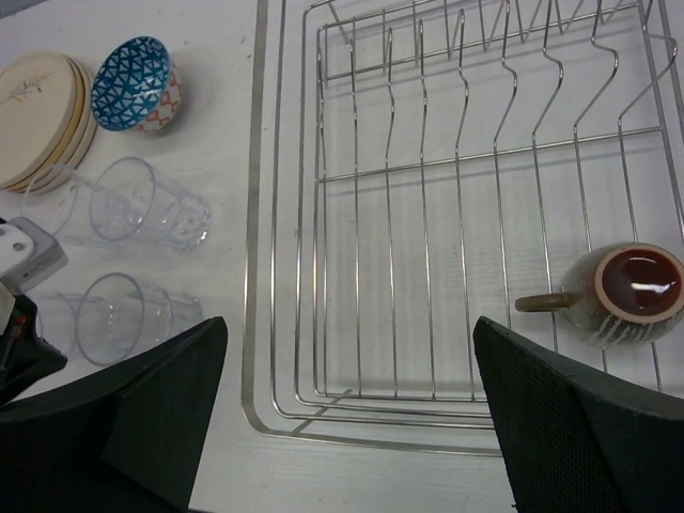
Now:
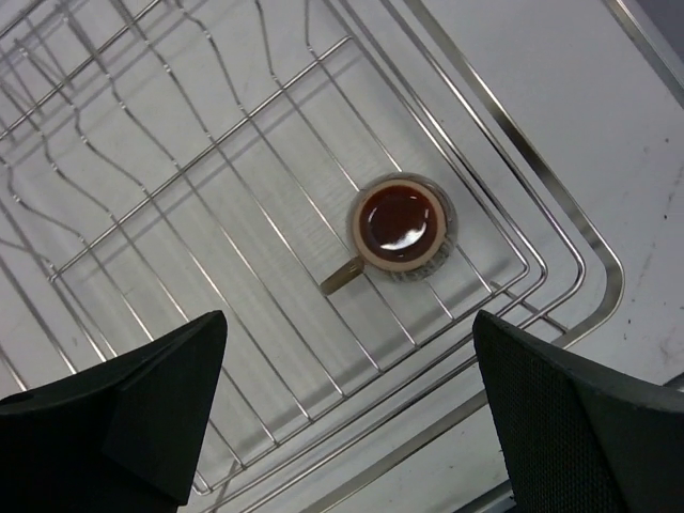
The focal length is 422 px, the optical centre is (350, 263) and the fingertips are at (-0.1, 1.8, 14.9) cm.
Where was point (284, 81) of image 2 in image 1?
[581, 136]
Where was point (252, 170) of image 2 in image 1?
[505, 188]
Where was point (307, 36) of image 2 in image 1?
[624, 112]
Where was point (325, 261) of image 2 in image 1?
[519, 288]
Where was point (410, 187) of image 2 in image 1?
[669, 259]
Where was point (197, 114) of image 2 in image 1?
[501, 124]
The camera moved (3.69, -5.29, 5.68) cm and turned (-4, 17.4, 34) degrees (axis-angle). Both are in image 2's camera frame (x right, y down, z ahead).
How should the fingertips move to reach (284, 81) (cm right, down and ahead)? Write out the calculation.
Same point in image 1: (581, 136)
Lens distortion: small
Without the rotation = (581, 136) rotated by (4, -17.4, -34) degrees = (337, 49)
Shift in x = 337 − 284 = 53 px
Pixels from centre = 337 − 350 = -13 px
Depth = (focal length × move right − pixels from centre × move ahead) / shift = (422 × 3.69 − (-13) × 5.68) / 53 = (1557.18 − (-73.84)) / 53 = 1631.02 / 53 = 30.8 cm
Right of the camera = (x − centre x) × depth / focal length = (284 − 350) × 30.8 / 422 = -4.8 cm
Down from the camera = (y − centre y) × depth / focal length = (81 − 263) × 30.8 / 422 = -13.3 cm
From the fingertips = (right, down, depth) − fingertips = (-4.8, -13.3, 30.8) − (-0.1, 1.8, 14.9) = (-4.7, -15.1, 15.9) cm
Between the fingers? no
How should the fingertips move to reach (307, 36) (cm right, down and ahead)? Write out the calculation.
Same point in image 1: (624, 112)
Lens distortion: too large to triangulate
Estimated depth ≈ 30.2 cm
Right of the camera ≈ -3.1 cm
Down from the camera ≈ -16.4 cm
From the fingertips = (right, down, depth) − fingertips = (-3.1, -16.4, 30.2) − (-0.1, 1.8, 14.9) = (-3.0, -18.2, 15.3) cm
Between the fingers? no
